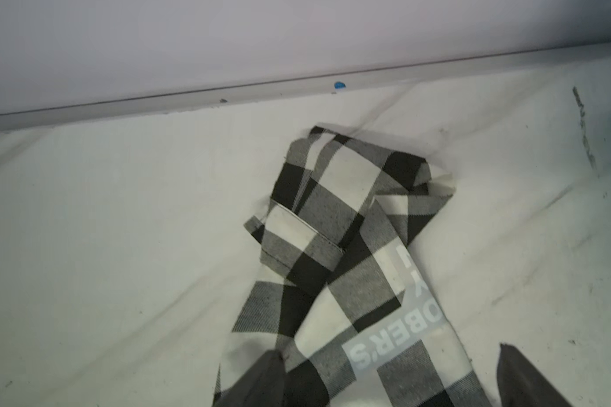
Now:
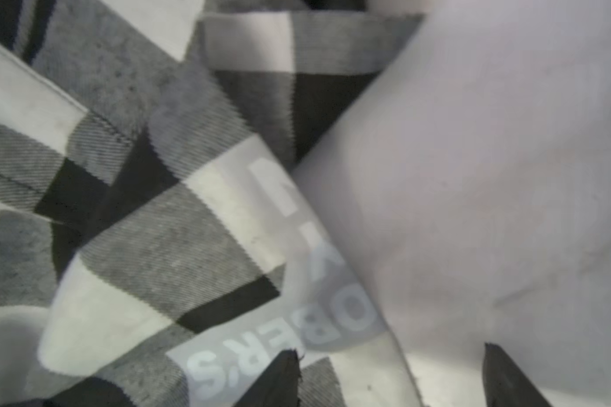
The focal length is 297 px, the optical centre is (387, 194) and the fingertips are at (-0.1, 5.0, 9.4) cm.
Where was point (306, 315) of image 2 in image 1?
[412, 316]
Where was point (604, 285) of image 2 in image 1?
[533, 289]
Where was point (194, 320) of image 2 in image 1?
[359, 324]
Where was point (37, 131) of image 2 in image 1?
[296, 241]
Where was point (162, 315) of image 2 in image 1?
[348, 320]
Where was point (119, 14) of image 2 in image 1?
[335, 195]
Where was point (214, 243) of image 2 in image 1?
[377, 281]
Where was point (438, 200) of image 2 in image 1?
[462, 260]
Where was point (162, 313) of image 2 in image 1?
[348, 319]
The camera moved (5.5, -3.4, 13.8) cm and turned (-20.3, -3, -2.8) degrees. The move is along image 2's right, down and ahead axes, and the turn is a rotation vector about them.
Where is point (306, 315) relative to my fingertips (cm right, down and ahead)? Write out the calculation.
In image 1: (412, 316)
Lens distortion: small
With the camera's turn undone = (412, 316) rotated by (20.3, 3, 2.8) degrees = (422, 206)
Disparity in x = 422 − 306 = 116 px
Pixels from centre = 422 − 387 = 35 px
Depth = (focal length × move right − pixels from centre × move ahead) / disparity = (297 × 5.5 − 35 × 13.8) / 116 = (1633.5 − 483) / 116 = 1150.5 / 116 = 9.9 cm
Right of the camera ≈ -2.7 cm
Down from the camera ≈ 3.8 cm
Offset = (right, down, depth) − fingertips = (-2.7, 3.8, 9.9) − (-0.1, 5.0, 9.4) = (-2.6, -1.2, 0.5) cm
If I closed now, would that point be between the fingertips? maybe
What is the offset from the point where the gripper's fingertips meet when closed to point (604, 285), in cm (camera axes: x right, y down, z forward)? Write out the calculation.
In image 1: (533, 289)
Lens distortion: small, but non-square pixels can throw off triangulation
Depth by eye ≈ 9.0 cm
Right of the camera ≈ 6.6 cm
Down from the camera ≈ 2.6 cm
Offset = (right, down, depth) − fingertips = (6.6, 2.6, 9.0) − (-0.1, 5.0, 9.4) = (6.7, -2.4, -0.4) cm
If I closed now, would that point be between the fingertips? no
